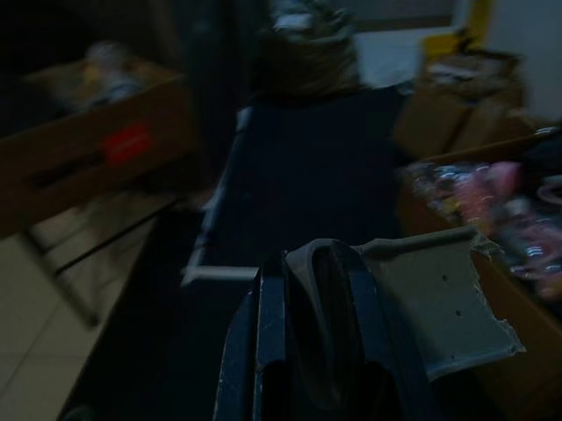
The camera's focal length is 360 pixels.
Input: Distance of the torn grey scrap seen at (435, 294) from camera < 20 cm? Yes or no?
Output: Yes
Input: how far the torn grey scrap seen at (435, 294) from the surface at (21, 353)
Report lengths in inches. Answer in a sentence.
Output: Taking depth into account, the torn grey scrap seen at (435, 294) and the surface at (21, 353) are 45.5 in apart.
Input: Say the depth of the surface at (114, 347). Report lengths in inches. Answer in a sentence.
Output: The surface at (114, 347) lies at roughly 35.6 in from the camera.
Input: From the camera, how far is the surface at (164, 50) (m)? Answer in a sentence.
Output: In camera coordinates, the surface at (164, 50) has a depth of 1.026 m.
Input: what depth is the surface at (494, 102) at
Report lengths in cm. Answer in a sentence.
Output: The distance between the lens and the surface at (494, 102) is 103.1 cm.
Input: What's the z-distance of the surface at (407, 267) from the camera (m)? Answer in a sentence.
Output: From where the picture was taken, the surface at (407, 267) is about 0.114 m away.
